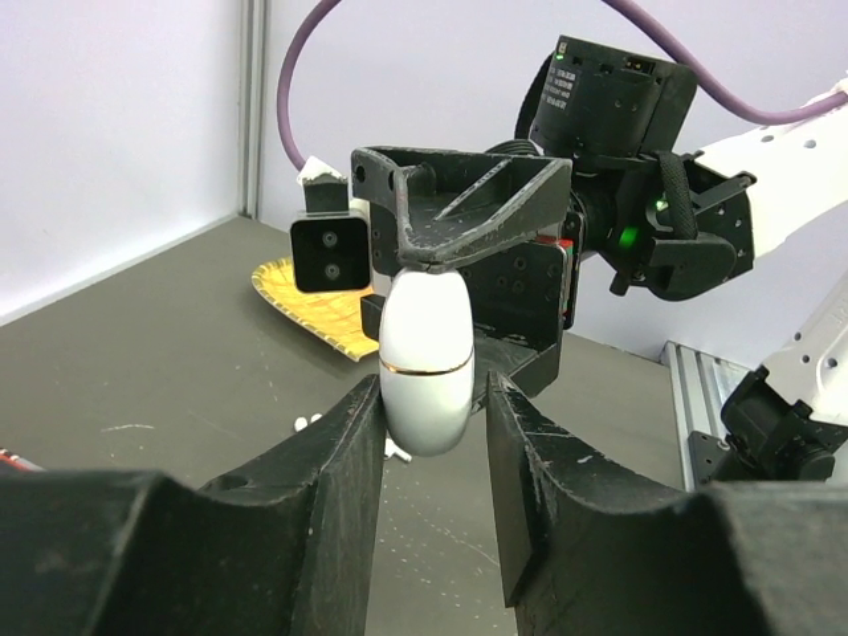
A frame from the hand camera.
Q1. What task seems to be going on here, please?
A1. A white rounded object with a gold-coloured band seems to be being handed over between two grippers.

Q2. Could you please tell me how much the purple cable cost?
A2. I'm sorry, but the photo can't show how much the purple cable cost.

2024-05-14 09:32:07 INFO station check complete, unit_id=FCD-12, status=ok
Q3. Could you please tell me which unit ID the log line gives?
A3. The unit ID given in the log line is FCD-12.

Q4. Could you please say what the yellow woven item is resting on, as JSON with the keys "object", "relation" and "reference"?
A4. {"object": "yellow woven item", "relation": "on", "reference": "grey table surface"}

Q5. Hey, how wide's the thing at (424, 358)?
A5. Roughly 0.022 m.

